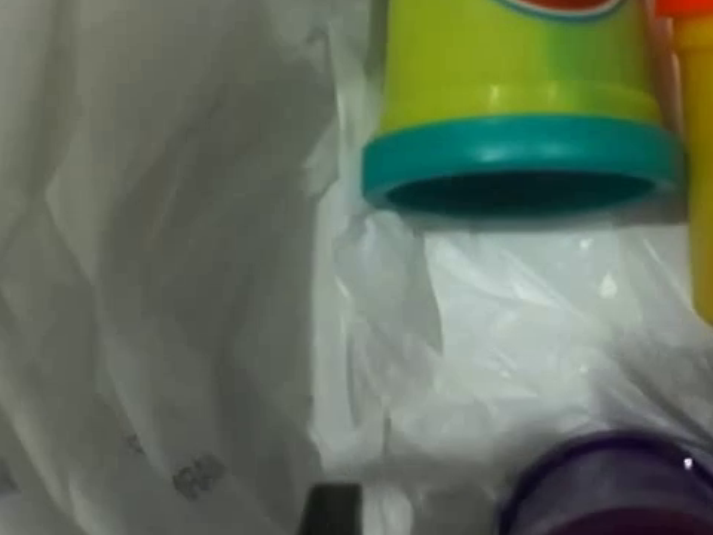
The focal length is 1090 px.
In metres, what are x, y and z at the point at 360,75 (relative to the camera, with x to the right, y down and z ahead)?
(0.001, -0.033, 0.192)

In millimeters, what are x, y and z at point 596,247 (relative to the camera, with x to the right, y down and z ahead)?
(43, -4, 195)

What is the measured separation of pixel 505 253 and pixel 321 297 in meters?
0.03

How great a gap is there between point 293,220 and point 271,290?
13 mm

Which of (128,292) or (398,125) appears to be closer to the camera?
(398,125)

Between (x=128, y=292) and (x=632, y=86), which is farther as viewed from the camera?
(x=128, y=292)

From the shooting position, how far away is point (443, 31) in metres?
0.16

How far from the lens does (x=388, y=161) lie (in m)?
0.16

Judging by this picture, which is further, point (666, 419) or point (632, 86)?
point (666, 419)

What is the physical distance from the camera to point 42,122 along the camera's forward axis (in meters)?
0.15

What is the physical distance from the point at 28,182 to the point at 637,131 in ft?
0.28

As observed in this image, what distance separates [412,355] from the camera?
0.20 meters

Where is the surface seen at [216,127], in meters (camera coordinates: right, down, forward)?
(-0.024, -0.024, 0.195)

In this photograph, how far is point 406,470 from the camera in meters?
0.20

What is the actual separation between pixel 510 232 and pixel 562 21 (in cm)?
4.9

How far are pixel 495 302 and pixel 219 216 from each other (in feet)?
0.17

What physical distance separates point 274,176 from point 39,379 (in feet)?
0.18

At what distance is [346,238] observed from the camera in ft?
0.65

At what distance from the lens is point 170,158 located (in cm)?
19.6

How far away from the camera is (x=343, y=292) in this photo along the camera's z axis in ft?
0.64

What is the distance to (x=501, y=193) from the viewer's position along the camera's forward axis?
18.7 centimetres
